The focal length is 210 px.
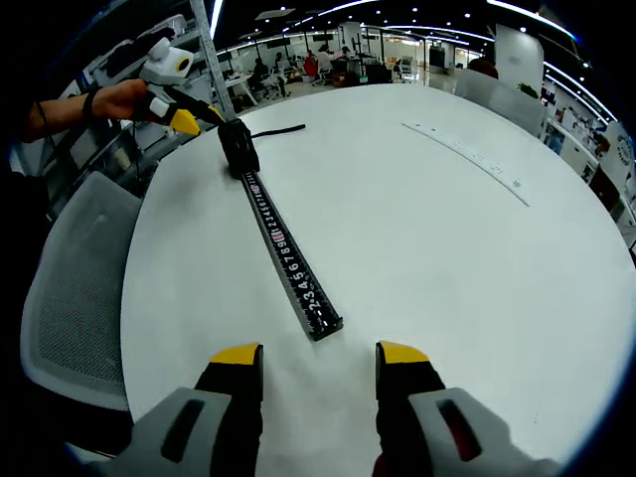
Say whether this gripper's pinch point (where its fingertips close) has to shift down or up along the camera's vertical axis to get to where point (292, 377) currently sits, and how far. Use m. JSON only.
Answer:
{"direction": "down", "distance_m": 0.034}

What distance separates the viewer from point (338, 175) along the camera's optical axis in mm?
268

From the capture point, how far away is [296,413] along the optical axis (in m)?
0.11

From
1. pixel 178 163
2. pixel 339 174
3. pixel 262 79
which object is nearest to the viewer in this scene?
pixel 339 174

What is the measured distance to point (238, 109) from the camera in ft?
11.14

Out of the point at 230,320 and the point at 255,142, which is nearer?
the point at 230,320

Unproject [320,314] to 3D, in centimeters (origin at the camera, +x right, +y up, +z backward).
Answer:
(-0.1, -4.9, -14.5)

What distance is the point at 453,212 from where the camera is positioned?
20.5 centimetres

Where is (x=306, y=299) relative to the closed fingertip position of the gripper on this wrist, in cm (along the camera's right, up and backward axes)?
(-1.5, 2.2, -2.9)

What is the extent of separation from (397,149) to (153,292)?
404 mm

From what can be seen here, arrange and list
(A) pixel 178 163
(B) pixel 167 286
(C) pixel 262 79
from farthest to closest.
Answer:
(C) pixel 262 79, (A) pixel 178 163, (B) pixel 167 286

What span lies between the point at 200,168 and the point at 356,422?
1.549 ft

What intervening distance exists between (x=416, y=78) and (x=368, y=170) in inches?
226.01

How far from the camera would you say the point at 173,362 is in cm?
14.0

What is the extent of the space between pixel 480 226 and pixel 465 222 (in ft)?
0.07

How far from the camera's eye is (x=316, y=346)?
0.14 m

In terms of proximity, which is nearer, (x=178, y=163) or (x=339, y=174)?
(x=339, y=174)

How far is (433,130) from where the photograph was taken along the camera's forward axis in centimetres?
34.4

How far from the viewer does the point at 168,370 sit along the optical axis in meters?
0.14

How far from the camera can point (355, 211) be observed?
223 millimetres

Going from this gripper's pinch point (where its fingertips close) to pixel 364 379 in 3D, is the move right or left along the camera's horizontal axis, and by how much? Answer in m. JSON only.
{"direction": "right", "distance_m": 0.026}

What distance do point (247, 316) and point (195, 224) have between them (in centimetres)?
16.7

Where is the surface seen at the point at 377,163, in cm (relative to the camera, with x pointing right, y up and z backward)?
(8.0, 11.8, -27.7)

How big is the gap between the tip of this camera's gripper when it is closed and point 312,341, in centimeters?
2.7

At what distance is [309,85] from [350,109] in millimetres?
4978

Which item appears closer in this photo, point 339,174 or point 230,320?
point 230,320

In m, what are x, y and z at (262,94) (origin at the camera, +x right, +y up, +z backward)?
(-1.289, 3.337, -3.629)
